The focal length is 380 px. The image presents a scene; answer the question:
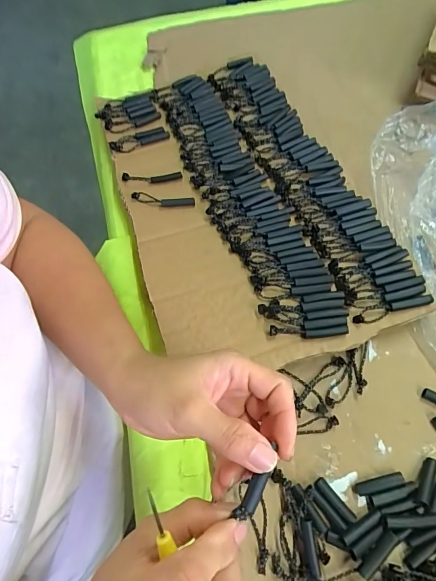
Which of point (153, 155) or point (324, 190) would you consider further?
point (153, 155)

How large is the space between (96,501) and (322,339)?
248 mm

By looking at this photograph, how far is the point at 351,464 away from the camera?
31.4 cm

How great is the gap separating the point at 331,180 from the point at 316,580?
1.197 ft

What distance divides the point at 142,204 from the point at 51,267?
0.533ft

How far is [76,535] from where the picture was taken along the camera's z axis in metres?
0.324

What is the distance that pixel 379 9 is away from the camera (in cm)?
60.0

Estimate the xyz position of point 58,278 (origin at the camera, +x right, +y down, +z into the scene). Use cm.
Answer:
(-12.2, -0.9, 28.9)

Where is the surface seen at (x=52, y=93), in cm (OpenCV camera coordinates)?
(-72.4, -86.4, 164.8)

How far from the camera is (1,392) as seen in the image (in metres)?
0.231

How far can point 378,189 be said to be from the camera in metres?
0.411

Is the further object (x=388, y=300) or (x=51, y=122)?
(x=51, y=122)

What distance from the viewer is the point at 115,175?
45.1 cm

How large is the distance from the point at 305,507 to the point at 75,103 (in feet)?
5.872

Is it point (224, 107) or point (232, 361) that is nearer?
point (232, 361)

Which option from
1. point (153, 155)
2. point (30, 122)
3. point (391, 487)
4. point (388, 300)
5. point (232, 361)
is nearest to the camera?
point (232, 361)

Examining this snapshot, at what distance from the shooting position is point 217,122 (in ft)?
1.581

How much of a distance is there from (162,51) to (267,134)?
0.790 feet

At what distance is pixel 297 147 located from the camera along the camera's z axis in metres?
0.445

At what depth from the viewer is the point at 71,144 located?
5.286ft

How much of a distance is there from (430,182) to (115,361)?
349 millimetres

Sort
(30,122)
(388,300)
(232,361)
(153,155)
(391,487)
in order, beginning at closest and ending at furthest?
1. (232,361)
2. (391,487)
3. (388,300)
4. (153,155)
5. (30,122)

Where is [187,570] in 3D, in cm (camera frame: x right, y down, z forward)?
(-1.4, 12.5, 17.0)
